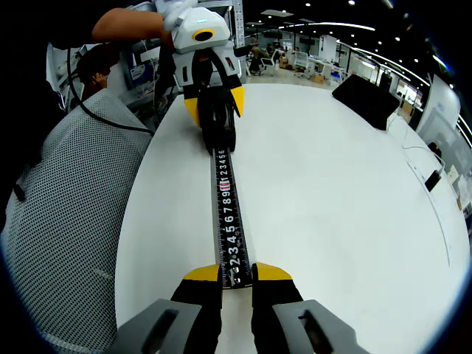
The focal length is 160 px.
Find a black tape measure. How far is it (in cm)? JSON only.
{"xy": [233, 258], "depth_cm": 11.9}
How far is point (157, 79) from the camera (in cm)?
78.0
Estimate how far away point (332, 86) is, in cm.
260.7
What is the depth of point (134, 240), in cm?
14.3
